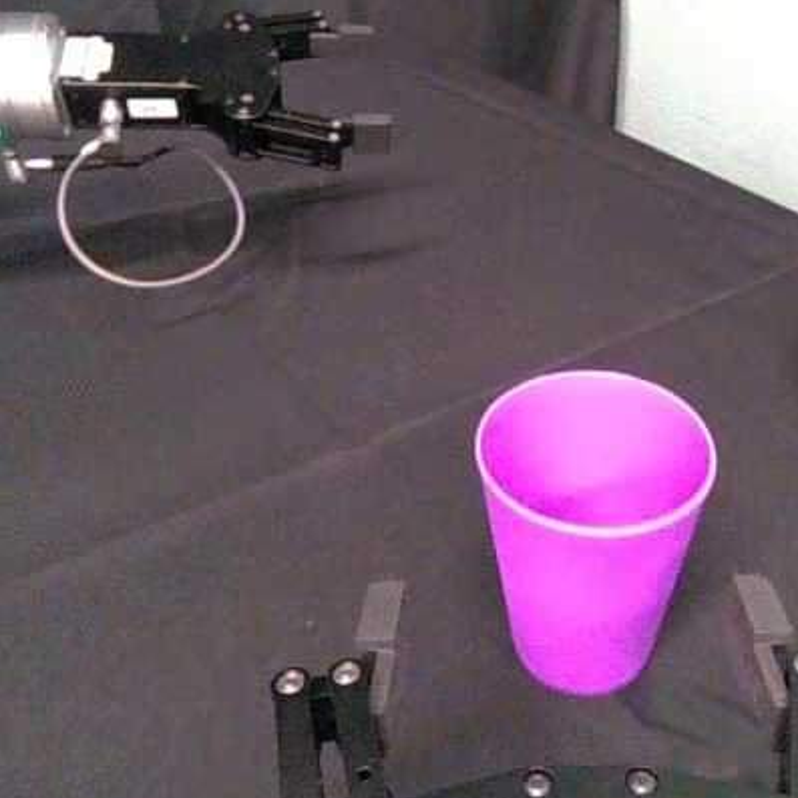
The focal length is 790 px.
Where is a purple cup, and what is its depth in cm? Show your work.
Position in the image: (595, 459)
Edges: (579, 372), (639, 670)
Size in the image = √((639 - 579)² + (670 - 372)²) = 304 px
Physical size ≈ 9.1 cm
Distance from the camera = focal length · physical size / size in the image = 790 · 9.1 / 304 = 23.6 cm
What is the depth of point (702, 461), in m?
0.21
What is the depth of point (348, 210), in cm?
52.5
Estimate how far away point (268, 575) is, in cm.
27.7
